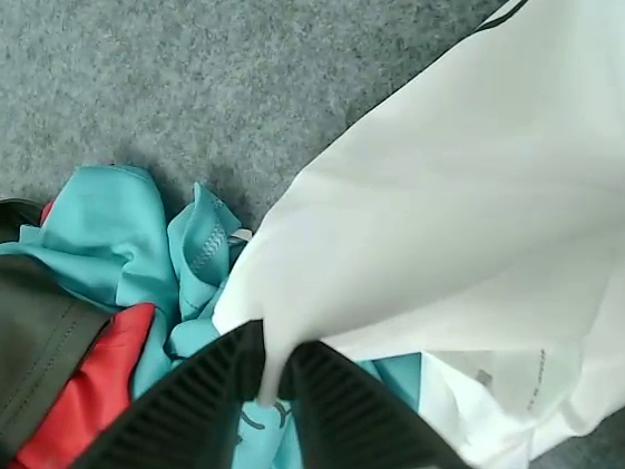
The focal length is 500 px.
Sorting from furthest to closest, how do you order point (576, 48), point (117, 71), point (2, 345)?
point (117, 71)
point (2, 345)
point (576, 48)

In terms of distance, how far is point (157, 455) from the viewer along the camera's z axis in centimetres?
8.4

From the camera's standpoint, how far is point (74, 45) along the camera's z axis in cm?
29.4

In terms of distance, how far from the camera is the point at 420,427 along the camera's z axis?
90 mm

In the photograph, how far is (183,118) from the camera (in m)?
0.266

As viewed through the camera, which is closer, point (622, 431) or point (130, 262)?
point (622, 431)

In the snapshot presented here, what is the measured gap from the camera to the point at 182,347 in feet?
0.684

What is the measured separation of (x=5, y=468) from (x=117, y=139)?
0.173 meters

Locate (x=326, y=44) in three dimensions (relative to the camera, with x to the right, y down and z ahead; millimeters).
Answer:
(7, -88, 236)

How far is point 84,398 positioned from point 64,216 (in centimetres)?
9.0

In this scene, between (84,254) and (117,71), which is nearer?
(84,254)

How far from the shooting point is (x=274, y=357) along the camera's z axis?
0.124 m

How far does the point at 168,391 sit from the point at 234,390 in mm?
14

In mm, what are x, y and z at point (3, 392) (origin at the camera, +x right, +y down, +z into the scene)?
(-139, 71, 221)

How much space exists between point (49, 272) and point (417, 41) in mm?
200

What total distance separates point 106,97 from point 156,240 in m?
0.101

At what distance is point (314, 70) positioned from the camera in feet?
0.781

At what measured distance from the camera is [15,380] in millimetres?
223

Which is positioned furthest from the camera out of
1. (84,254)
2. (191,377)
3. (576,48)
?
(84,254)

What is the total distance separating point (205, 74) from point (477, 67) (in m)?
0.140

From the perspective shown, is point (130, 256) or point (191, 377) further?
point (130, 256)

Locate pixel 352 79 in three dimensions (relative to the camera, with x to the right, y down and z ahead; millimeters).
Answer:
(18, -70, 231)

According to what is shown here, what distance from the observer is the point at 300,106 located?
0.241 metres
